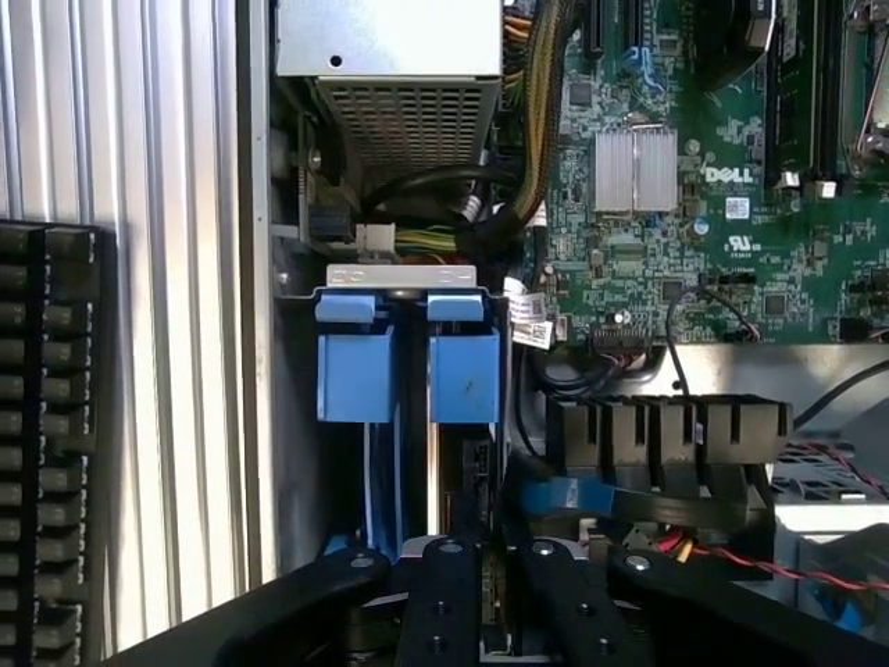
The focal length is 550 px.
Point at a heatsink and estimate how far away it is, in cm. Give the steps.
Pixel: (634, 160)
Opposite edges: (592, 170), (677, 170)
Size in pixels = 677 − 592 = 85 px
Physical size ≈ 4.5 cm
Distance from the camera = focal length × physical size ÷ size in pixels = 550 × 4.5 ÷ 85 = 29.1 cm
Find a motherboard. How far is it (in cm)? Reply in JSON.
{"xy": [671, 198], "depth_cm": 28.8}
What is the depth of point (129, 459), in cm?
32.0
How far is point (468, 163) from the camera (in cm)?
23.9
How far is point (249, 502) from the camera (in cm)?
15.7
